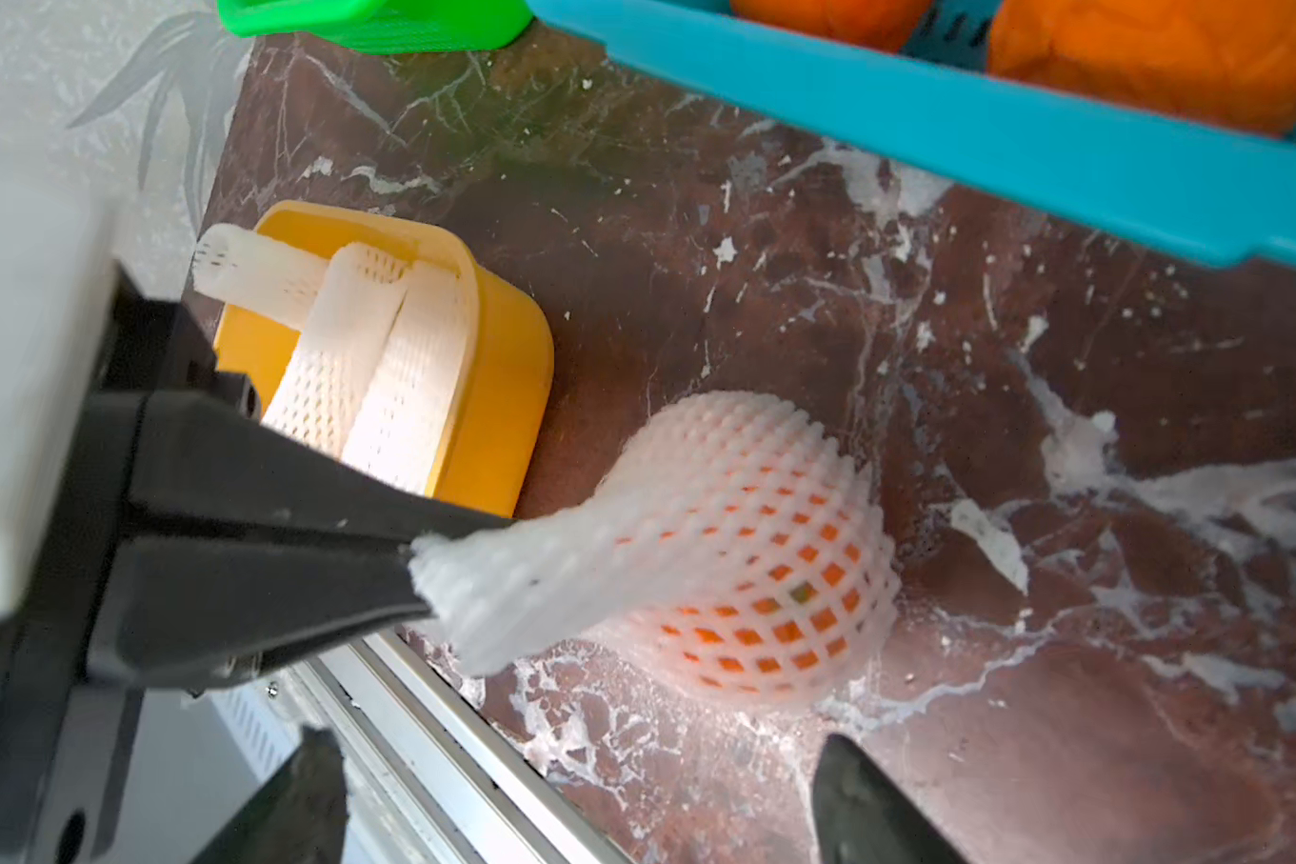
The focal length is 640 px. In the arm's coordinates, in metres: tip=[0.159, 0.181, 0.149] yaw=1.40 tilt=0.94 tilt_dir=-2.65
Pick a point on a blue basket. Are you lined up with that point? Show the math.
Blue basket: pixel (1166, 195)
Spot straight below the gripper: (790, 682)
Gap right in the image ≈ 0.078 m
Gap up in the image ≈ 0.076 m
Image right, in the arm's axes = (cos(yaw), sin(yaw)) = (cos(1.40), sin(1.40)) = (0.170, 0.985)
Image up, in the arm's axes = (-sin(yaw), cos(yaw)) = (-0.985, 0.170)
Move = gap right · image right + gap up · image up = 0.078 · (0.170, 0.985) + 0.076 · (-0.985, 0.170) = (-0.062, 0.090) m
Target = tip + move = (0.159, 0.181) + (-0.062, 0.090) = (0.097, 0.271) m
Length of the move = √((-0.062)² + 0.090²) = 0.109 m
Lined up (within 0.02 m)? 0.109 ≥ 0.02, so no
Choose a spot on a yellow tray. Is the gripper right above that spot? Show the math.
Yellow tray: pixel (507, 371)
Spot straight below the gripper: (790, 682)
Gap right in the image ≈ -0.121 m
Gap up in the image ≈ 0.097 m
Image right, in the arm's axes = (cos(yaw), sin(yaw)) = (cos(1.40), sin(1.40)) = (0.170, 0.985)
Image up, in the arm's axes = (-sin(yaw), cos(yaw)) = (-0.985, 0.170)
Move = gap right · image right + gap up · image up = -0.121 · (0.170, 0.985) + 0.097 · (-0.985, 0.170) = (-0.116, -0.103) m
Target = tip + move = (0.159, 0.181) + (-0.116, -0.103) = (0.043, 0.078) m
Length of the move = √((-0.116)² + (-0.103)²) = 0.155 m
Lined up (within 0.02 m)? 0.155 ≥ 0.02, so no
